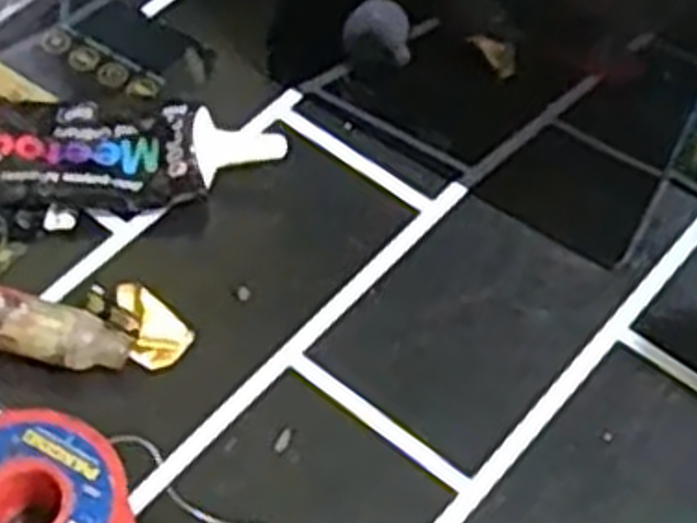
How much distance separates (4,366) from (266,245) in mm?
93

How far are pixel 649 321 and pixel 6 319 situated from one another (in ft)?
0.661

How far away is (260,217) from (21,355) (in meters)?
0.095

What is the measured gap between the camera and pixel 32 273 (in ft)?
1.318

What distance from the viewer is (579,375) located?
39.0 cm

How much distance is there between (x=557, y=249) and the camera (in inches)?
16.38

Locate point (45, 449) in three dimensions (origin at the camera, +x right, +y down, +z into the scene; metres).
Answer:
(-0.083, 0.051, 0.334)

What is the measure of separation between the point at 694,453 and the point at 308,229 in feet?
0.455

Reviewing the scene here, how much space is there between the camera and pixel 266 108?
17.58 inches

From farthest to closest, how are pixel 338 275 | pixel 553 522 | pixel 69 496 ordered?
1. pixel 338 275
2. pixel 553 522
3. pixel 69 496

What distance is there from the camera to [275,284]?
0.402m

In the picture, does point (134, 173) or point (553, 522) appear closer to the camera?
point (553, 522)

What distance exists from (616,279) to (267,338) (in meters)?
0.115

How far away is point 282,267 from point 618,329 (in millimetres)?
108

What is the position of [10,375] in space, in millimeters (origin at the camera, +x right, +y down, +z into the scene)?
(-105, 35, 380)

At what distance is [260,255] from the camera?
0.410 meters

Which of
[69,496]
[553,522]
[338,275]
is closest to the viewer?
[69,496]

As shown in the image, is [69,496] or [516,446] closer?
[69,496]

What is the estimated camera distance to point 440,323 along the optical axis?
0.398 m

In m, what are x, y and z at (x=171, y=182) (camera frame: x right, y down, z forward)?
(-0.058, -0.026, 0.406)

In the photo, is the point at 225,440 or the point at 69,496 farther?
the point at 225,440

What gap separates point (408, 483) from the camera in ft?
1.194

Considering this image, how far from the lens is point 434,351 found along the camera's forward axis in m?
0.391
